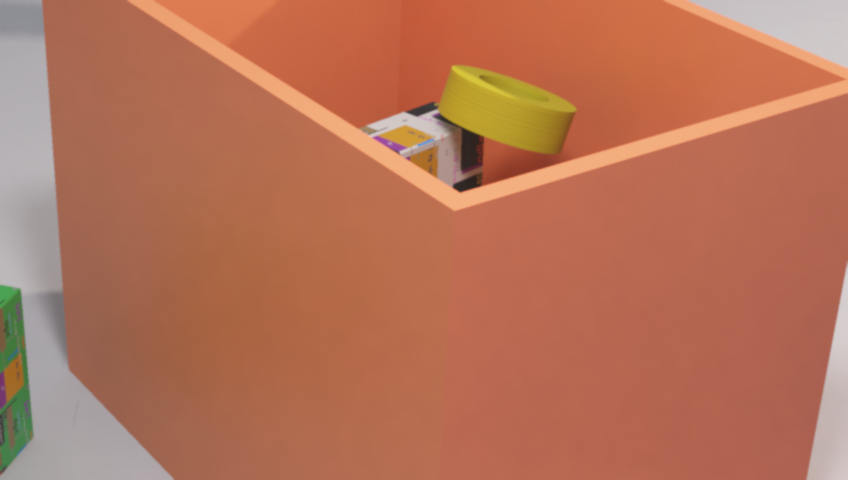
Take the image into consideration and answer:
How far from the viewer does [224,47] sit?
606mm

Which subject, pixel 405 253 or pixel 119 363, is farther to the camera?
pixel 119 363

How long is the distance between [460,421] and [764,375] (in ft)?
0.515

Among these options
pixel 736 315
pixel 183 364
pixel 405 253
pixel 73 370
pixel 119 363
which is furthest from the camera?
pixel 73 370

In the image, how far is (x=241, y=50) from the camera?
30.78 inches

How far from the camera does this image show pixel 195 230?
25.53 inches

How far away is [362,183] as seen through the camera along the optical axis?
0.535 m

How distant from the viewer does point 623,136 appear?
28.17 inches

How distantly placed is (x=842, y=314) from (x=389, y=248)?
43.4 cm

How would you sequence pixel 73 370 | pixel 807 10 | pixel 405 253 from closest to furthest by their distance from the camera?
pixel 405 253 < pixel 73 370 < pixel 807 10

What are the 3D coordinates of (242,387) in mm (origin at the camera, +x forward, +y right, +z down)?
(650, -73, 59)

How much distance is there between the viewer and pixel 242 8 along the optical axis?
0.772m

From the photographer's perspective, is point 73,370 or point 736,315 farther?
point 73,370

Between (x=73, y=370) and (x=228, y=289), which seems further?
(x=73, y=370)

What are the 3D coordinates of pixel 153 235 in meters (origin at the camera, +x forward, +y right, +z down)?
(0.683, -0.114, -0.002)

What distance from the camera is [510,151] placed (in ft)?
2.578

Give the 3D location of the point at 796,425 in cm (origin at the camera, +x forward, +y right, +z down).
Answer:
(66.6, 15.3, 7.6)

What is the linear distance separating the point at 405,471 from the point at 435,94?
0.307 metres

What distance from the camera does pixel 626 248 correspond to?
1.813 ft

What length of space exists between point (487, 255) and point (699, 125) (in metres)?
0.100

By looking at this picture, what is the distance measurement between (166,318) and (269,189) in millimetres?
129

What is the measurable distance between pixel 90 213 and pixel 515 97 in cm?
20.4

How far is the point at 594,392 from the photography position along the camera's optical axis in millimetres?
575
